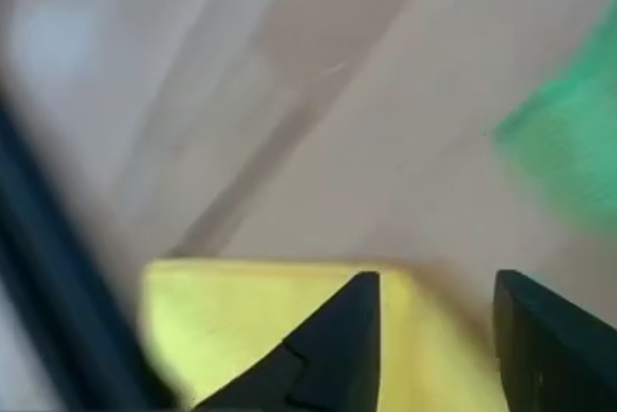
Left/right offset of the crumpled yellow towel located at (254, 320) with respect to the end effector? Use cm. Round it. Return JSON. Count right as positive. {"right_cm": -6}
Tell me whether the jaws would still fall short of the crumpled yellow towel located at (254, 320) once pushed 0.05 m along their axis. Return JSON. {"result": true}
